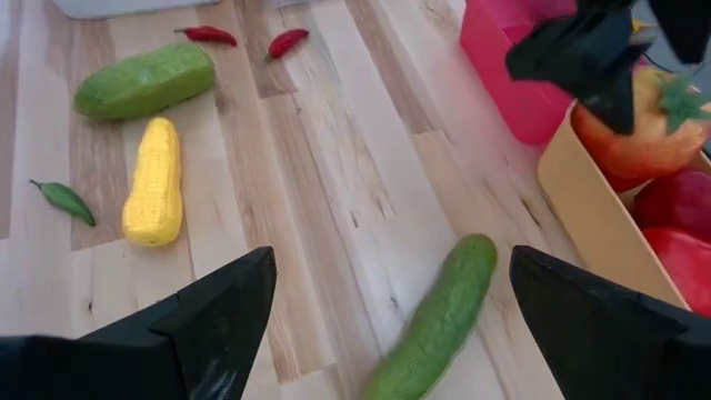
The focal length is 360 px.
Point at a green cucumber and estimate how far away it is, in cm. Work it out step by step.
Pixel: (406, 376)
Edge pixels: (416, 311), (464, 341)
Span in the image = √((464 - 416)² + (341 - 311)²) = 57 px
Physical span ≈ 3.8 cm
Depth = focal length × physical span / span in the image = 360 × 3.8 / 57 = 24.0 cm
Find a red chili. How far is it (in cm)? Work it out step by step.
Pixel: (290, 38)
Edge pixels: (264, 57), (301, 29)
Span in the image = √((301 - 264)² + (57 - 29)²) = 46 px
Physical span ≈ 5.3 cm
Depth = focal length × physical span / span in the image = 360 × 5.3 / 46 = 41.5 cm
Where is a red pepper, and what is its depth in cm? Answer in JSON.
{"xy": [682, 250], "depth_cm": 26.5}
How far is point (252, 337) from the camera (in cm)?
8.9
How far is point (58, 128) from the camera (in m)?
0.33
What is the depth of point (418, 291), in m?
0.29
